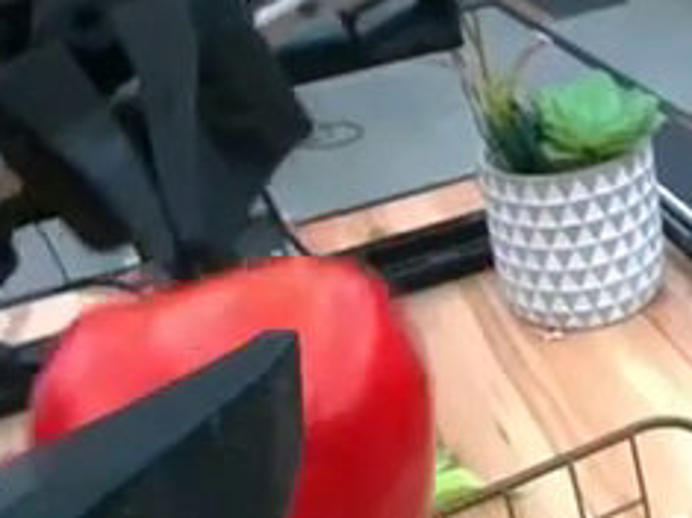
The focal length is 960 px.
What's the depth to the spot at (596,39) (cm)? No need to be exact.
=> The camera is 378 cm from the spot at (596,39).
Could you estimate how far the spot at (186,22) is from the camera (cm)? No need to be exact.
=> 25 cm.
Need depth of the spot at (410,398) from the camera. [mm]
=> Maybe 191 mm.
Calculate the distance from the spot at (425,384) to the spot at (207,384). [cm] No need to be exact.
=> I get 11 cm.
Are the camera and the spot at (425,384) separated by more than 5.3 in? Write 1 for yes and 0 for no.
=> 1
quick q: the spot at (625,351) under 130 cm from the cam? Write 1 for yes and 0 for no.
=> 1
